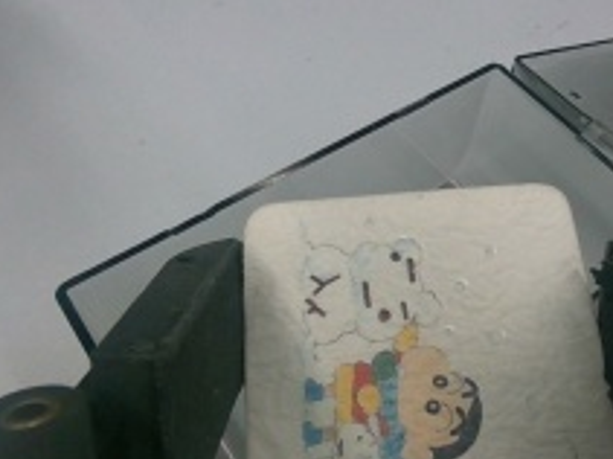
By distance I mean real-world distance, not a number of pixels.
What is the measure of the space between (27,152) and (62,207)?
0.087ft

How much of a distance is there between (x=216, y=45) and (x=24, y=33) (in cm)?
6.9

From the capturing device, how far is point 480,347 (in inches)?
3.41

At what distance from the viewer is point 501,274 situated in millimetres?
91

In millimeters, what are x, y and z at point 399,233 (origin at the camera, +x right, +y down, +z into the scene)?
(14, 1, 96)

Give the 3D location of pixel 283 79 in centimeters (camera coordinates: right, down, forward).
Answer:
(-0.8, -5.3, 22.8)

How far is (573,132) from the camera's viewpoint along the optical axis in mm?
154

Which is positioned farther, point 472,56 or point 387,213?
point 472,56

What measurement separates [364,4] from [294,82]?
52 millimetres

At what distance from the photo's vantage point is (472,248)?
0.09 m

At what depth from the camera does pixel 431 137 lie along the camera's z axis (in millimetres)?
171

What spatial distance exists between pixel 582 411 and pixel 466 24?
0.20 meters

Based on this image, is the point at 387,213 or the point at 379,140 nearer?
the point at 387,213

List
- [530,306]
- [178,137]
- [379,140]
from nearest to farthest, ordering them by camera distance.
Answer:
[530,306] < [379,140] < [178,137]

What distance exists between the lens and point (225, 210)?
0.13 metres

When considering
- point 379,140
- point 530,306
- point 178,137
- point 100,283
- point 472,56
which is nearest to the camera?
point 530,306

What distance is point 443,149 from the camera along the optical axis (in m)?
0.18

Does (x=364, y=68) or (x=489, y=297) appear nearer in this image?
(x=489, y=297)

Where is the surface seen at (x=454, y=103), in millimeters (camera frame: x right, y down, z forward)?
(39, -33, 165)

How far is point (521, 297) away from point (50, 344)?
0.13 metres

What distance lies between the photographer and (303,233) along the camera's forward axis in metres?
0.10

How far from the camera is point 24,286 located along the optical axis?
182mm
